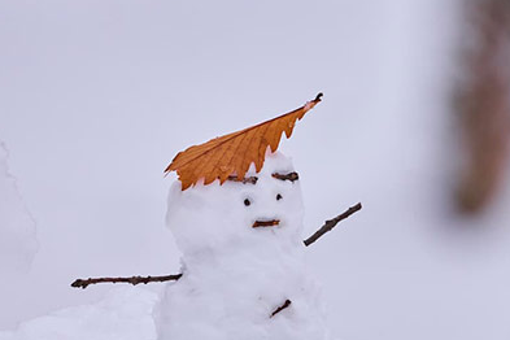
Physically, the small stick piece at (125, 280) is about 6.3 centimeters in length.
The real-world length of the orange leaf hat at (235, 149) comes to approximately 10.0 centimeters.
The orange leaf hat at (235, 149) sits 62.6 centimeters from the camera.
